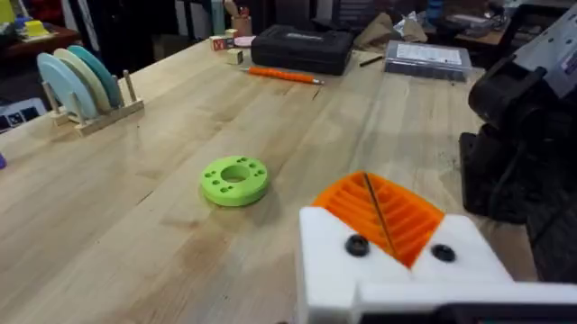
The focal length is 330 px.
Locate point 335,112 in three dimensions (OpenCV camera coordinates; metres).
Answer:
(0.095, -0.100, 0.627)

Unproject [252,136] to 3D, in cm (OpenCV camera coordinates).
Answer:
(-5.5, -4.8, 54.8)

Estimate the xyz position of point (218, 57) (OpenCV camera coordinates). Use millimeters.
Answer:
(-178, -286, 869)

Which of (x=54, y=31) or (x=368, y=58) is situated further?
(x=54, y=31)

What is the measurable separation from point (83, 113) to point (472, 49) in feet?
4.556

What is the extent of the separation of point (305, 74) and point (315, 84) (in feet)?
0.207

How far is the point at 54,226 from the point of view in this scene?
37.8cm

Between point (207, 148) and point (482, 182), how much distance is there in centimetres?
39.5

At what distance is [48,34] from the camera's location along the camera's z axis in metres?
1.334

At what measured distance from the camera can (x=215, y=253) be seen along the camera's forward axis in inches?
13.90

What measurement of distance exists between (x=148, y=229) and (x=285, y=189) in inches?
6.89

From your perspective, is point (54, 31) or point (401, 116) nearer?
point (401, 116)

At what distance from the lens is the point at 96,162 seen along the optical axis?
47.9 centimetres

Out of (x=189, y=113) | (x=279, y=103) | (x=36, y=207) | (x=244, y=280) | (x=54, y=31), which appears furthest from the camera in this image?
(x=54, y=31)

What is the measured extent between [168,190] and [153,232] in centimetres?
7.4

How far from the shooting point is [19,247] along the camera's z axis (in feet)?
1.157

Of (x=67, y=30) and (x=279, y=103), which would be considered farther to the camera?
(x=67, y=30)

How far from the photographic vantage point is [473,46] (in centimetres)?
131.7

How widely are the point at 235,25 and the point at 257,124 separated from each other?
547mm

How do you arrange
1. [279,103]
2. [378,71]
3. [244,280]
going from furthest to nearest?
[378,71] > [279,103] > [244,280]

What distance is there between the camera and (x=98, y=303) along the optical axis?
0.997 feet

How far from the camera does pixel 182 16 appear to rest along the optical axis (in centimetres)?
267.8

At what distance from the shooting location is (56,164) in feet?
1.551
